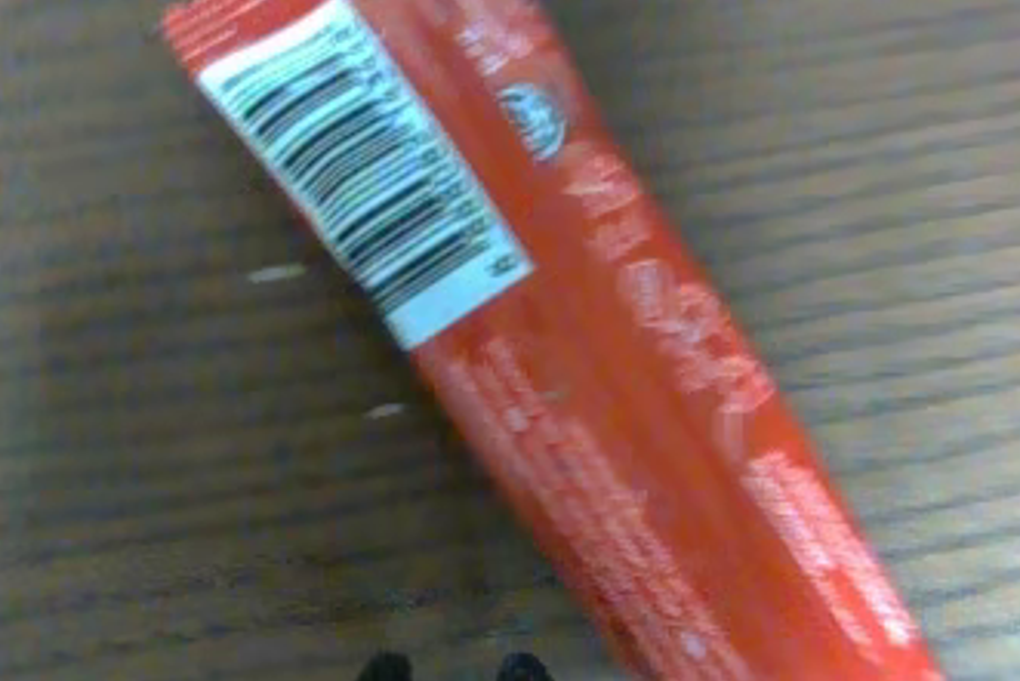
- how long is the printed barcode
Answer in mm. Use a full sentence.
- End to end, the printed barcode spans about 30 mm.
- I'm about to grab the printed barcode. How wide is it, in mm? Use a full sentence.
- The breadth of the printed barcode is about 15 mm.
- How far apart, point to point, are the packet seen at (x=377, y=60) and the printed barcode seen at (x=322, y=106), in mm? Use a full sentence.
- Between the packet seen at (x=377, y=60) and the printed barcode seen at (x=322, y=106), the distance is 6 mm.
